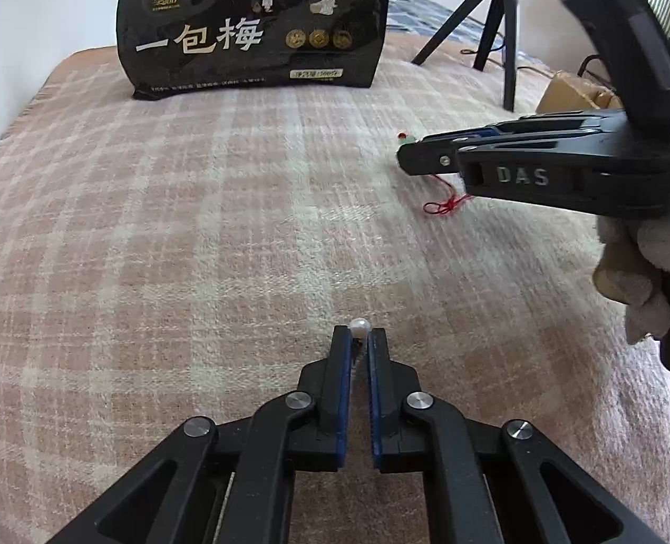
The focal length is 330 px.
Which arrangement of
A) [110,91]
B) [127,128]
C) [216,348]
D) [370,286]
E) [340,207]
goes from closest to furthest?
1. [216,348]
2. [370,286]
3. [340,207]
4. [127,128]
5. [110,91]

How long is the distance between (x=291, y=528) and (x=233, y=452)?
5.0 cm

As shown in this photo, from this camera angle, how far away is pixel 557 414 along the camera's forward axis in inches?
4.39

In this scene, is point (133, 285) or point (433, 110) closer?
point (133, 285)

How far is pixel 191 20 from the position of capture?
7.36 inches

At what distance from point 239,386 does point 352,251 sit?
7.9 centimetres

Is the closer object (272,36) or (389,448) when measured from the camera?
(389,448)

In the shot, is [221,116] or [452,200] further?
[221,116]

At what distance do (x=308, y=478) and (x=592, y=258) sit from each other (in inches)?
8.29

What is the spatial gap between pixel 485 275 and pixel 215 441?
0.14 m

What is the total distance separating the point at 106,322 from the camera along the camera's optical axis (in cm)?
11.6

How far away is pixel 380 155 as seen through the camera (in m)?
0.20

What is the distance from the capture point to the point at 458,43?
1.447ft

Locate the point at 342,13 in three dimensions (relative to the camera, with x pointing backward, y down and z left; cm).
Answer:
(-20.7, -21.3, -0.3)

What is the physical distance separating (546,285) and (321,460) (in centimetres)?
15.1

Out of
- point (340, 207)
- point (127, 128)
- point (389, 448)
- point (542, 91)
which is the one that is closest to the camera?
point (389, 448)

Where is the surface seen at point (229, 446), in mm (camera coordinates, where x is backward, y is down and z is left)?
(-68, 43, 26)

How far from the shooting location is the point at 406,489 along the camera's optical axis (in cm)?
9.6

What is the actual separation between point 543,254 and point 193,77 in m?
0.30

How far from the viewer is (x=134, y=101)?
221 mm

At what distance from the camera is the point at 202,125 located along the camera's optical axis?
0.20 meters

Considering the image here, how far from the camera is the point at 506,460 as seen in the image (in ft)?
0.19

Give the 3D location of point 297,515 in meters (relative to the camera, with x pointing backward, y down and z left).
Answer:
(-0.089, 0.084, 0.015)
